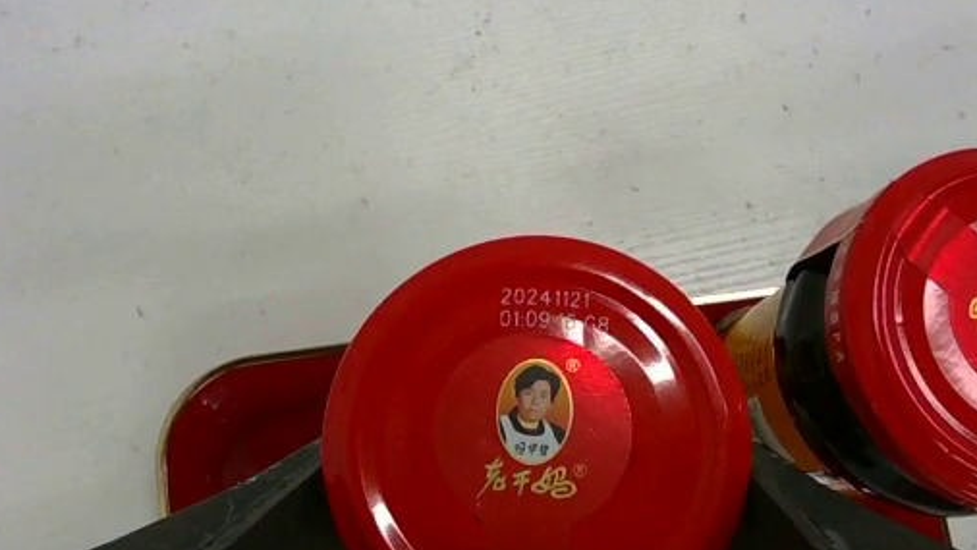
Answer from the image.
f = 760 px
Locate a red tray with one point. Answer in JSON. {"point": [230, 419]}
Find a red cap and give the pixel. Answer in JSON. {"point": [535, 439]}
